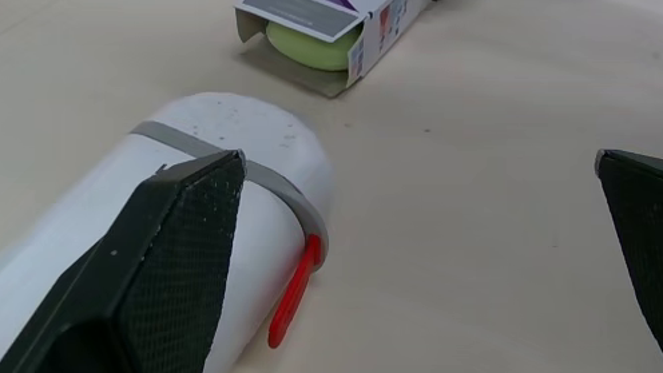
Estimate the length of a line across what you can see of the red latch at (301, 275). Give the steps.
True size ≈ 3.2 cm
Edges: (271, 347), (319, 236)
Size in the image = √((319 - 271)² + (347 - 236)²) = 121 px
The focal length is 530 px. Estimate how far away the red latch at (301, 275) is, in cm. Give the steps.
Distance = focal length × true size / size in the image = 530 × 3.2 / 121 = 14.0 cm
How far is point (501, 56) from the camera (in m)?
0.27
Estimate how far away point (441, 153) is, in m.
0.21
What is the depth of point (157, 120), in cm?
15.7
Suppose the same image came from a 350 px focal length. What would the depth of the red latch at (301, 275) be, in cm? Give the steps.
Distance = focal length × true size / size in the image = 350 × 3.2 / 121 = 9.3 cm
